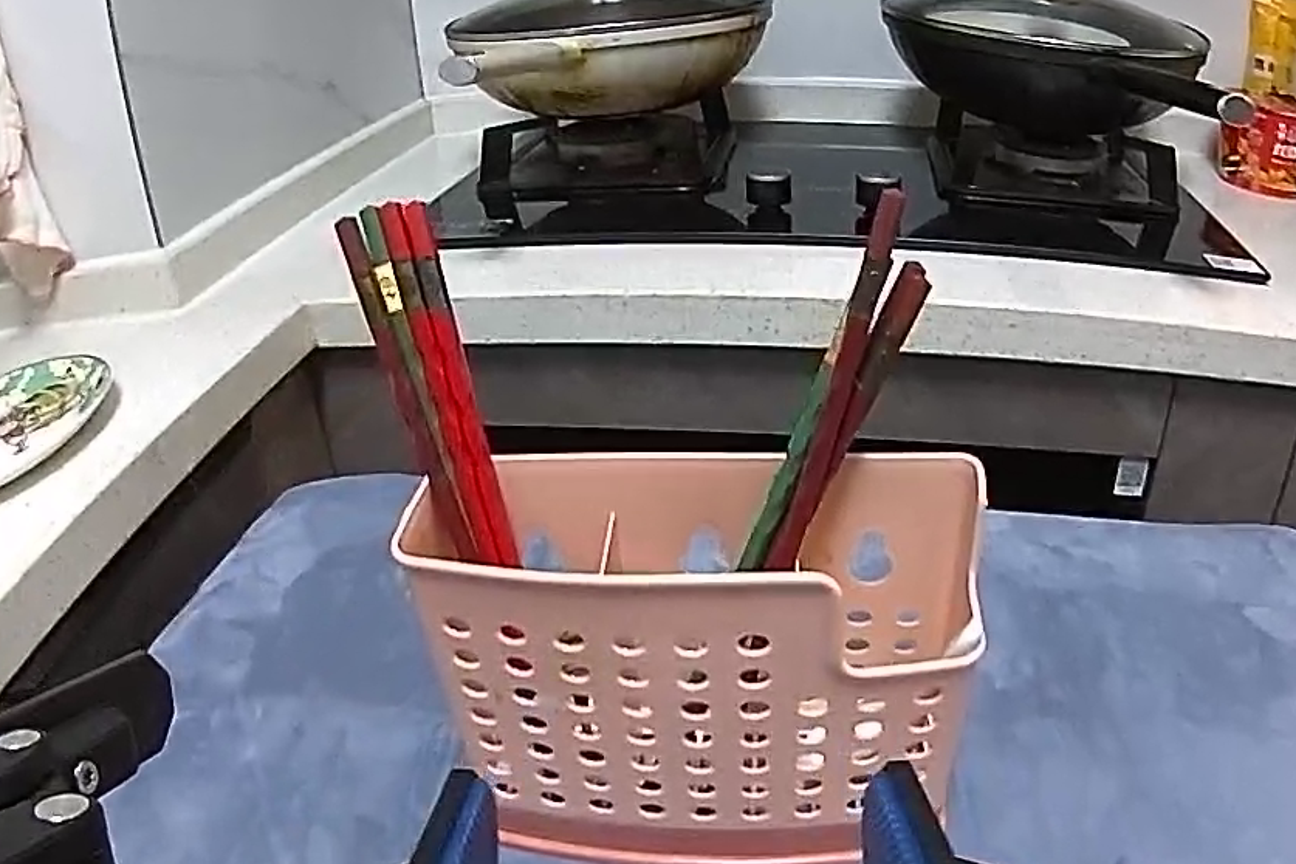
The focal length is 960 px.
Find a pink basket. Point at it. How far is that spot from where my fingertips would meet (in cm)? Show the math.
Where the fingertips would meet: pixel (688, 822), depth ≈ 12.9 cm
Pink basket: pixel (652, 708), depth ≈ 30.7 cm
Ahead = object depth − fingertip depth = 30.7 − 12.9 = 17.8 cm
Right of the fingertips ≈ -1.0 cm
Down from the fingertips ≈ 1.2 cm
Straight-line distance = √(ahead² + right² + down²) = √(17.8² + (-1.0)² + 1.2²) = 17.9 cm
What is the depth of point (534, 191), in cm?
85.0
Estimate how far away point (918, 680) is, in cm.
29.7
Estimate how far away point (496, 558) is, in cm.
33.3
